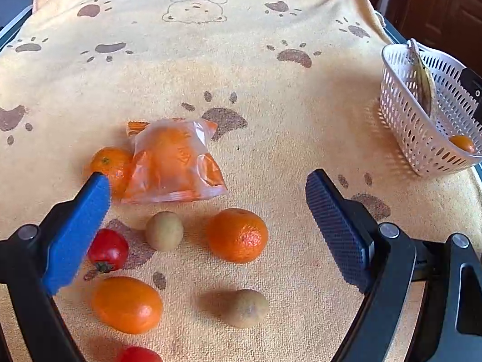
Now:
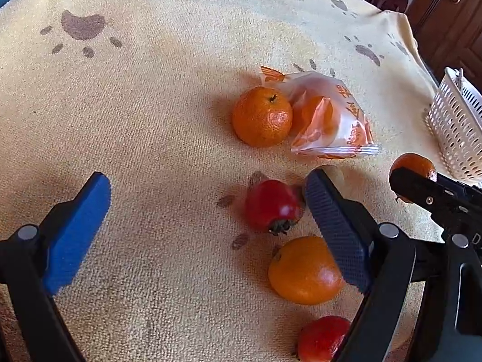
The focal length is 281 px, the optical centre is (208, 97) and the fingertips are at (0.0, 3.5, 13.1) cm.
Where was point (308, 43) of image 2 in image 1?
[206, 74]
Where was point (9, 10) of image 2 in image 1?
out of view
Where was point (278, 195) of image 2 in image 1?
[106, 243]
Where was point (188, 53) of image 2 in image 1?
[79, 123]
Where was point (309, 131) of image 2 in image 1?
[135, 184]
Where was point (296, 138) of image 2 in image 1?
[125, 192]
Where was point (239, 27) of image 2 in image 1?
[129, 82]
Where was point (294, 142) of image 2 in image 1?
[124, 196]
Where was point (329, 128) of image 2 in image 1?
[155, 179]
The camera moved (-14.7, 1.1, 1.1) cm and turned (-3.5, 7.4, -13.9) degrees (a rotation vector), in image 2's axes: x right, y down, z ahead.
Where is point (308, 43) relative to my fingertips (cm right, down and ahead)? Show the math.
Same point in image 1: (206, 74)
Lens distortion: small
With the camera's turn undone = (206, 74) rotated by (3.5, -7.4, 13.9) degrees = (177, 52)
Disparity in x = 177 - 308 = -131 px
Pixels from centre = 177 - 208 = -31 px
Depth = (focal length * move right - pixels from centre * move ahead) / disparity = (281 * (-14.7) - (-31) * 1.1) / (-131) = (-4130.7 - (-34.1)) / (-131) = -4096.6 / (-131) = 31.3 cm
Right of the camera: about 11.8 cm
Down from the camera: about -6.4 cm
Offset = (right, down, depth) - fingertips = (11.8, -6.4, 31.3) - (0.0, 3.5, 13.1) = (11.8, -9.9, 18.2) cm
Between the fingers? no
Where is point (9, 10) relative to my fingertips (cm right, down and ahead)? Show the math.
Same point in image 1: out of view, so can't triangulate
Depth by eye: about 18.4 cm
Right of the camera: about -16.7 cm
Down from the camera: about -7.3 cm
Offset = (right, down, depth) - fingertips = (-16.7, -7.3, 18.4) - (0.0, 3.5, 13.1) = (-16.7, -10.8, 5.3) cm
Between the fingers? no
